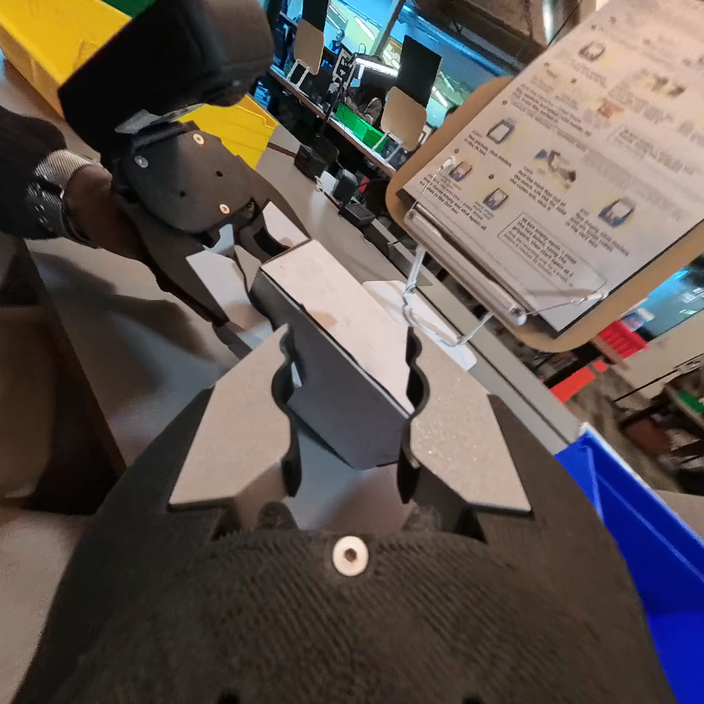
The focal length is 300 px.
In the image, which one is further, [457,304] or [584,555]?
[457,304]

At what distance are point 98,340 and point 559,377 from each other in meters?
2.245

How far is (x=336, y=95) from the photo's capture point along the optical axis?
1.977 meters

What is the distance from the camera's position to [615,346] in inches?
58.02

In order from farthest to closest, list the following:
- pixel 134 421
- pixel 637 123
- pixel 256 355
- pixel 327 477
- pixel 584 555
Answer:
pixel 637 123
pixel 327 477
pixel 134 421
pixel 256 355
pixel 584 555

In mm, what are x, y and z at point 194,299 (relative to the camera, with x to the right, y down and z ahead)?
(-87, -29, 163)

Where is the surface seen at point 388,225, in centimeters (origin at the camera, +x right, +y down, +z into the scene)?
(32.6, -112.1, 261.5)

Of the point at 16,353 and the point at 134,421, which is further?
the point at 16,353

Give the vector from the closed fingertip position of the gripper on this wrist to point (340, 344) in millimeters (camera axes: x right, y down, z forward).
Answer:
(-6, 10, 18)

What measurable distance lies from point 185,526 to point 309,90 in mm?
3123

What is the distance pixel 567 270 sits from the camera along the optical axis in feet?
1.150

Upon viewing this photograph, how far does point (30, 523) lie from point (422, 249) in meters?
0.498

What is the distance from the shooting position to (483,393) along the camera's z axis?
91 millimetres

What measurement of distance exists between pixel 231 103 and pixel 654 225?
1.440ft

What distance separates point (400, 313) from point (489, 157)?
248 mm

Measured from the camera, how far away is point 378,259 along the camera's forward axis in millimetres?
651

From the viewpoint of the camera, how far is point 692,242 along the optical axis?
12.65 inches

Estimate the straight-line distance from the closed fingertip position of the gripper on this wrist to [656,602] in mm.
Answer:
473

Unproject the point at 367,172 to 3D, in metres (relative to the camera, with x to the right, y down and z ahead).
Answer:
(0.114, -1.313, 2.156)

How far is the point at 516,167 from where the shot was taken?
14.90 inches

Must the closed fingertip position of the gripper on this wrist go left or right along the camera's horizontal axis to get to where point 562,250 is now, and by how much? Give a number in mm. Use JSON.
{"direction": "right", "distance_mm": 252}

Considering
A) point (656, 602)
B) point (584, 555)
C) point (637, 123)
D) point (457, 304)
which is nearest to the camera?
point (584, 555)

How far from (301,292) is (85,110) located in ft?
0.420

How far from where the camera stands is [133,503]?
0.201ft

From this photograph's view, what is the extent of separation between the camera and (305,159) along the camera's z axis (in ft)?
2.488

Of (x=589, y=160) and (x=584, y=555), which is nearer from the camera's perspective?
(x=584, y=555)

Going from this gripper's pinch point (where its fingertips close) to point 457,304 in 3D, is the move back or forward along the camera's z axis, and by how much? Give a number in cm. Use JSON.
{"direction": "forward", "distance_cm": 59.4}
